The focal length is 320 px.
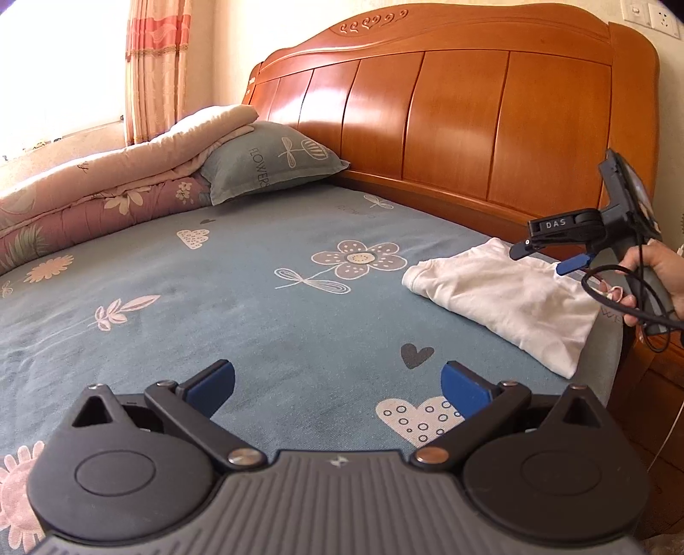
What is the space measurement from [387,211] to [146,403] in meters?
0.761

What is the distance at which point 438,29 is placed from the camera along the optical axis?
2.118 feet

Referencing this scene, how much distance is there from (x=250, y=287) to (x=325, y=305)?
0.403ft

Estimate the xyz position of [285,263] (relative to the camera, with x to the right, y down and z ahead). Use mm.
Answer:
(-89, -42, 535)

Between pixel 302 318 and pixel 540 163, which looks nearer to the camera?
pixel 302 318

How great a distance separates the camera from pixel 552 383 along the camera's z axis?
0.930 ft

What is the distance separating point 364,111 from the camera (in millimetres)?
872

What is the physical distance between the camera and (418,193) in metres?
0.785

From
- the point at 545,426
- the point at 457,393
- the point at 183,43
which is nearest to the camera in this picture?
the point at 545,426

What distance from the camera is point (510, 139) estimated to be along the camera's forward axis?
0.571m

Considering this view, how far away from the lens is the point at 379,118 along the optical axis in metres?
0.835

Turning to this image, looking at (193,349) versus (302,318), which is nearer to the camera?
(193,349)

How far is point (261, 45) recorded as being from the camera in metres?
1.406

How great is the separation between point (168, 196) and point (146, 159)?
136 millimetres

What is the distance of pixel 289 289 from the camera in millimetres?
459

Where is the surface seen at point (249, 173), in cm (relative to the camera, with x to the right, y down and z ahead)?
(-24.3, -31.4, 80.8)

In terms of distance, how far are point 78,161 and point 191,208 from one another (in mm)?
397

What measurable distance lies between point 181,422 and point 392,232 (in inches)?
24.57

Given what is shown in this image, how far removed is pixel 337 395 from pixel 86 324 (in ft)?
1.279

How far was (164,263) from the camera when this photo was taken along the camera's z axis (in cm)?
53.4

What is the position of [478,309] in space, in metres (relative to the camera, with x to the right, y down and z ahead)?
(0.171, 0.027, 0.361)

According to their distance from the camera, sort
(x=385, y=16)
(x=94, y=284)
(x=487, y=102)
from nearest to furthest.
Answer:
1. (x=94, y=284)
2. (x=487, y=102)
3. (x=385, y=16)

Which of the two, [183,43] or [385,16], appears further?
[183,43]
